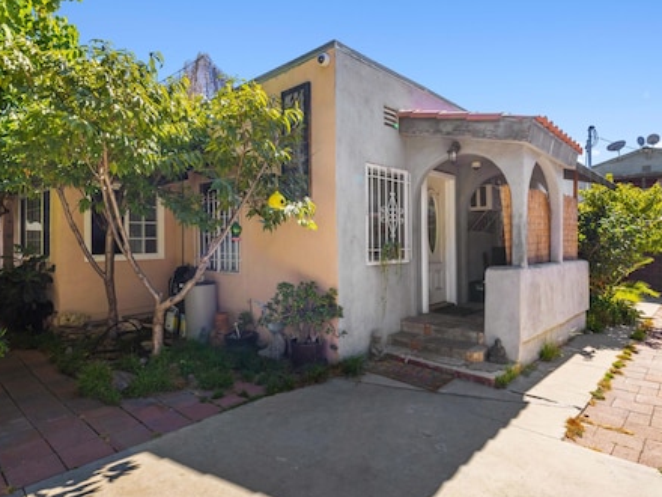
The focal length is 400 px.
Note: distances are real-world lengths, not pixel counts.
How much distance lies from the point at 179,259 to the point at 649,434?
8735mm

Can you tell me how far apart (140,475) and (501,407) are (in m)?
3.82

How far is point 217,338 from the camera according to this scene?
7.28 metres

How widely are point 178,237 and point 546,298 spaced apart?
303 inches

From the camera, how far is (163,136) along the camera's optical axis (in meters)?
4.67

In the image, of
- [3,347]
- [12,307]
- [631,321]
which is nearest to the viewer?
[3,347]

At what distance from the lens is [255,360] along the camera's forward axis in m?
6.08

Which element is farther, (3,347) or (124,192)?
(124,192)

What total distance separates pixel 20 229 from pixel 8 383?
606 cm

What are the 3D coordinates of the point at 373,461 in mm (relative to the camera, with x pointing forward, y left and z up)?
(3521, -364, -1837)

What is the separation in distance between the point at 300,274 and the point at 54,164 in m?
3.62

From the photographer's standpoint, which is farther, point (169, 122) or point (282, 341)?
point (282, 341)

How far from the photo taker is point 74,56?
4598 millimetres

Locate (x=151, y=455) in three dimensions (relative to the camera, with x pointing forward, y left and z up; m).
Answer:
(3.59, 1.63, -1.87)

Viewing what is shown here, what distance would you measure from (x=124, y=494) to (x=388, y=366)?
3.95 m

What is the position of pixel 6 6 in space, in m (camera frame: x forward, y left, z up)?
(7.30, 6.08, 4.52)

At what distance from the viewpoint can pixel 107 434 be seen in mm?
3985

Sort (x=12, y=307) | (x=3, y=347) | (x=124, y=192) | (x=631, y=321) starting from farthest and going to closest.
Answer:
1. (x=631, y=321)
2. (x=12, y=307)
3. (x=124, y=192)
4. (x=3, y=347)

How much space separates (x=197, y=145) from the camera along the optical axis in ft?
18.8

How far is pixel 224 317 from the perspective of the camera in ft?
24.1

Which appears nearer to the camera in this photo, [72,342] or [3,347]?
[3,347]

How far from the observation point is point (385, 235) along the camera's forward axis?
22.4 ft

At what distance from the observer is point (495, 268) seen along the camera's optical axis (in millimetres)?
5999
